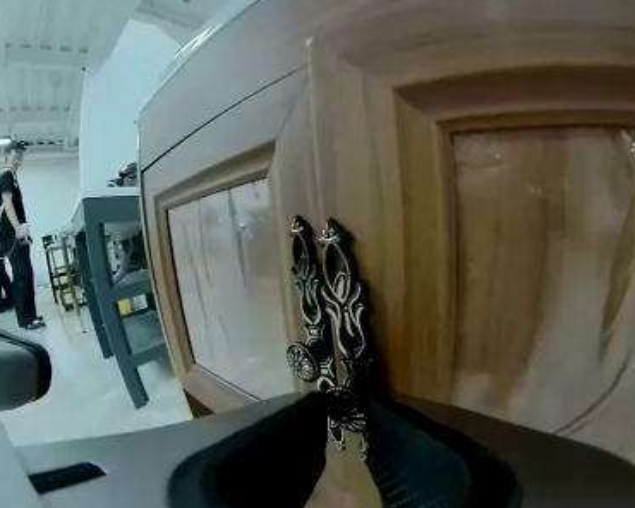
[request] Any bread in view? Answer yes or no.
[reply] no
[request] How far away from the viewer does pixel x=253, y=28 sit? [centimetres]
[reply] 13.8cm
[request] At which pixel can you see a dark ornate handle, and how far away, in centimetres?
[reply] x=326, y=302, 11.6cm
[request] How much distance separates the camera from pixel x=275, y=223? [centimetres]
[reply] 15.2cm
